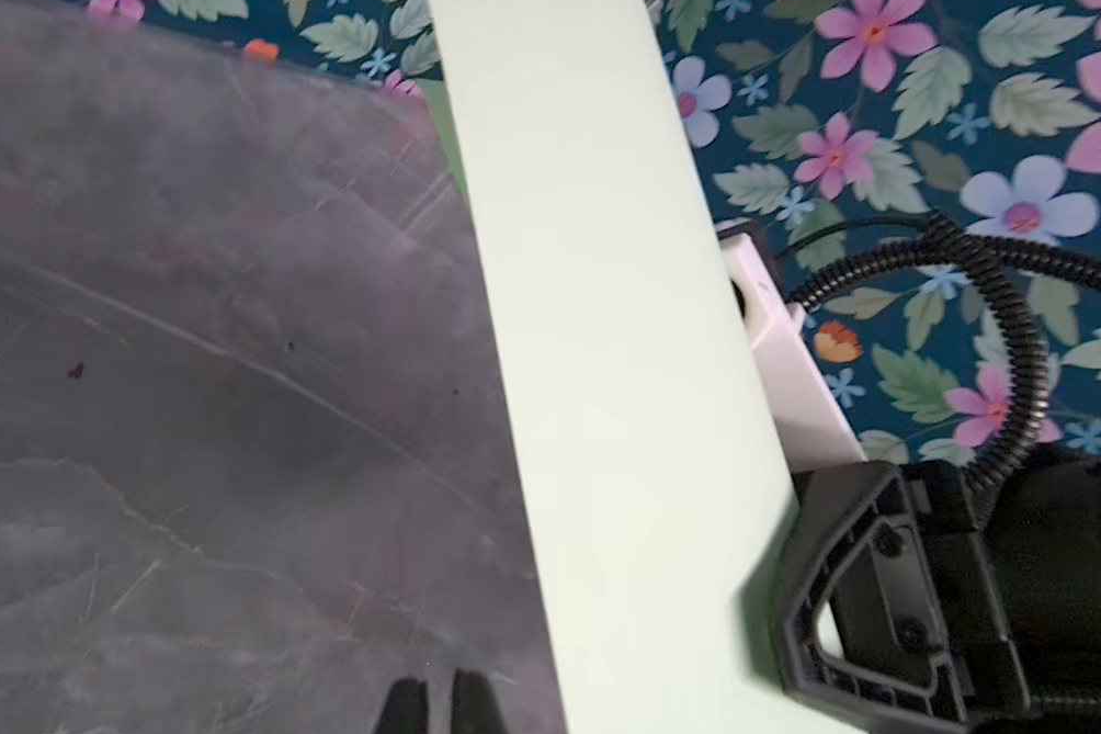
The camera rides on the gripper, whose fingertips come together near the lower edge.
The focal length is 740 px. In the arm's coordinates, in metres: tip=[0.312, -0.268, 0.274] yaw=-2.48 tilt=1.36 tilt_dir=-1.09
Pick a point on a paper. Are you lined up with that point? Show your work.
Paper: pixel (619, 317)
Spot straight below the gripper: below the image
Offset right in the image ≈ 0.041 m
Offset up in the image ≈ 0.086 m
Image right, in the arm's axes = (cos(yaw), sin(yaw)) = (cos(-2.48), sin(-2.48)) = (-0.789, -0.614)
Image up, in the arm's axes = (-sin(yaw), cos(yaw)) = (0.614, -0.789)
Move = offset right · image right + offset up · image up = 0.041 · (-0.789, -0.614) + 0.086 · (0.614, -0.789) = (0.020, -0.093) m
Goal = tip + move = (0.312, -0.268) + (0.020, -0.093) = (0.332, -0.361) m
Length of the move = √(0.020² + (-0.093)²) = 0.095 m
Lined up (within 0.02 m)? 0.095 ≥ 0.02, so no
